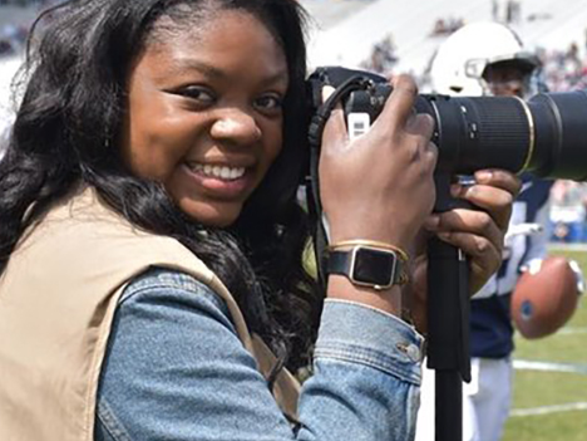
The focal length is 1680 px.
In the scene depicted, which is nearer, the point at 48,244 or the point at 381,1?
the point at 48,244

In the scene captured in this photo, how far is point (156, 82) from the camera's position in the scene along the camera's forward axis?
1914mm

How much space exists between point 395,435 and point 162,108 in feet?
1.49

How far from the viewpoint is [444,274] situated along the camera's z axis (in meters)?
2.10

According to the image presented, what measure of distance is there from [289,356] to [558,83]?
142ft

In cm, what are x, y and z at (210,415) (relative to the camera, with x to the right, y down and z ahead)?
(-9, 20, 174)

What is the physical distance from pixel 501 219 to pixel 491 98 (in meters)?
0.17

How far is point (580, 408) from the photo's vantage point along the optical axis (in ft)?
34.3

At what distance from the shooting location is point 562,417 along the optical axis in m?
10.1

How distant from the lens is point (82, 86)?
1.91 m

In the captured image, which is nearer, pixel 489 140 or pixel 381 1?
pixel 489 140

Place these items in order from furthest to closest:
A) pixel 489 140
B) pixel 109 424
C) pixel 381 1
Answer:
pixel 381 1
pixel 489 140
pixel 109 424

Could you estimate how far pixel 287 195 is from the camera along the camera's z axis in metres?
2.11

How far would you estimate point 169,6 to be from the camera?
1908 mm

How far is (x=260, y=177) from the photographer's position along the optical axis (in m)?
1.99

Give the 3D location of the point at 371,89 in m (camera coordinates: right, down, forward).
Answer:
(0.09, -0.15, 1.97)

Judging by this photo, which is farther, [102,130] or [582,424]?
[582,424]

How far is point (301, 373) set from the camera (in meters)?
2.15

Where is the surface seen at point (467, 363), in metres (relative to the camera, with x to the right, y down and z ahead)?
(0.23, 0.19, 2.19)

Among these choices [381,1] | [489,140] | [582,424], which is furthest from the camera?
[381,1]

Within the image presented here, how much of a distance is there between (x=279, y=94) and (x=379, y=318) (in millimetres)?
304

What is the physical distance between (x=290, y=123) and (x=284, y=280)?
0.68 ft

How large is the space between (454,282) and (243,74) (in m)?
0.40
